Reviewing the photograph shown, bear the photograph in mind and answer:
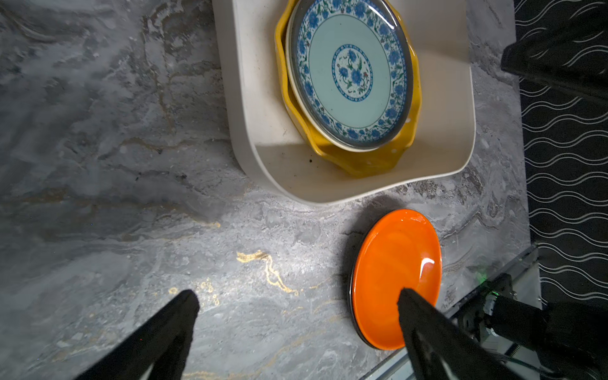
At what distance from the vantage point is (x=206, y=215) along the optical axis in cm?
17.2

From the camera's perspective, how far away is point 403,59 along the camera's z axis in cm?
24.9

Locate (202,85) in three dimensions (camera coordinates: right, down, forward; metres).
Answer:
(-0.078, -0.071, 0.171)

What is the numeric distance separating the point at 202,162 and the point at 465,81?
28.3 centimetres

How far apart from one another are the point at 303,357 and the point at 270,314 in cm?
6.1

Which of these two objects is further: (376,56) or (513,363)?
(513,363)

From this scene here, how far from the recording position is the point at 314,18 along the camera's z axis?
8.03 inches

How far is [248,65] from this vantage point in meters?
0.188

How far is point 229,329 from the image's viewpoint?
179mm

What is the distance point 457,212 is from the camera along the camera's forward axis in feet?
1.161

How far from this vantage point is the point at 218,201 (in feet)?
0.580

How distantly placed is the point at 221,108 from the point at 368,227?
0.200 metres

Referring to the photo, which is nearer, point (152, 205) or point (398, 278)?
point (152, 205)

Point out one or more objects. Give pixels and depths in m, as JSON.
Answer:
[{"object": "orange plate", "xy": [394, 263], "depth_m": 0.270}, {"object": "marble table", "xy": [131, 164], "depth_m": 0.149}]

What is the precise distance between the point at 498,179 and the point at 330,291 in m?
0.438

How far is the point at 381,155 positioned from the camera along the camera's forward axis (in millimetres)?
245

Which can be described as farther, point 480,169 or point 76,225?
point 480,169

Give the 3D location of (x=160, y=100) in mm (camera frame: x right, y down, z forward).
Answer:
(-102, -54, 157)
